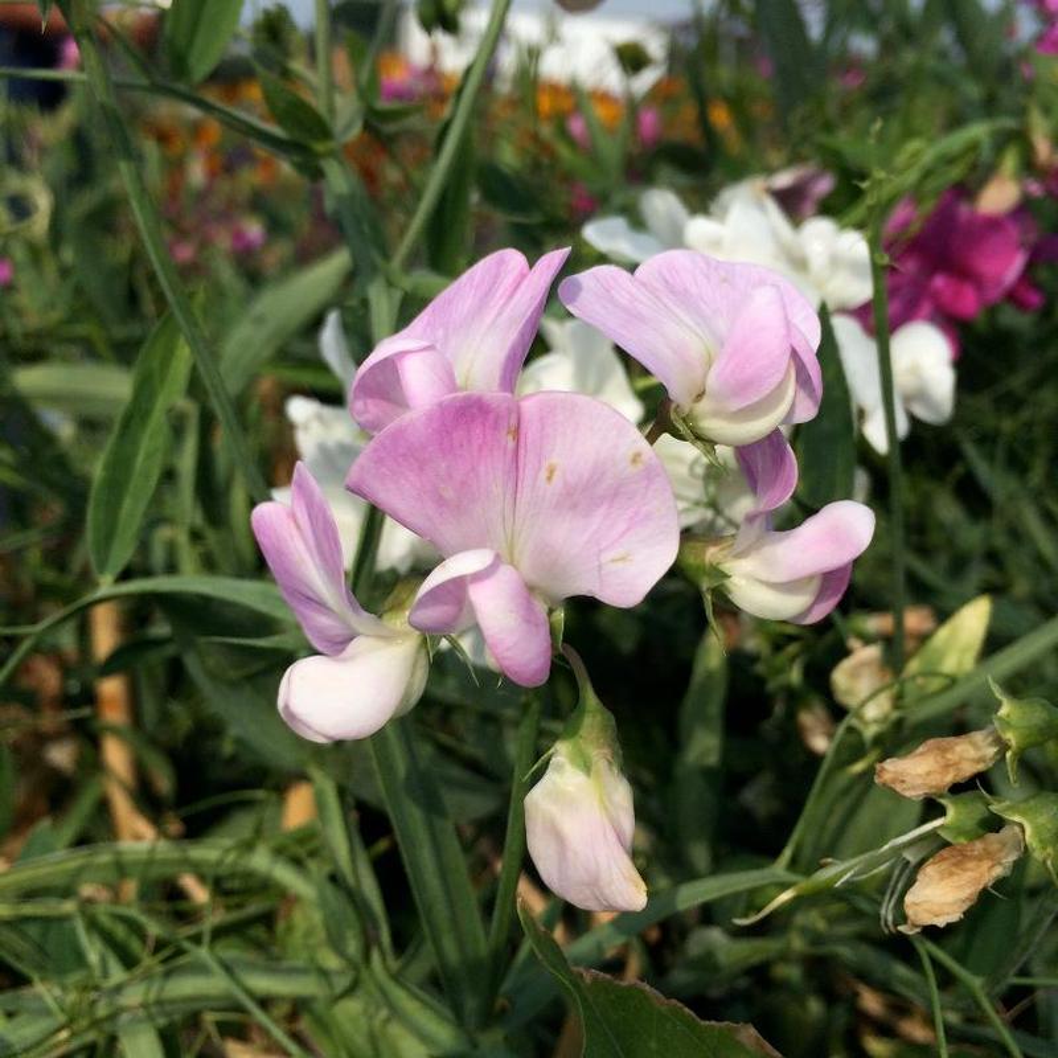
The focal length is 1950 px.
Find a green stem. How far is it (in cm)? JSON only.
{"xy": [890, 439], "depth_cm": 22.1}
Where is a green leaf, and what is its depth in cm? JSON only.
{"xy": [433, 865], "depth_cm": 21.7}
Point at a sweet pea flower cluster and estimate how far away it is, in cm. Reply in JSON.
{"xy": [549, 504], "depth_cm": 16.6}
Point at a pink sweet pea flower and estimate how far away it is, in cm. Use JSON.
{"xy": [521, 512], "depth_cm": 16.8}
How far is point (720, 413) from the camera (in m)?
0.175
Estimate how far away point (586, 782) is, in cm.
17.7
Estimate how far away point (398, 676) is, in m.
0.175
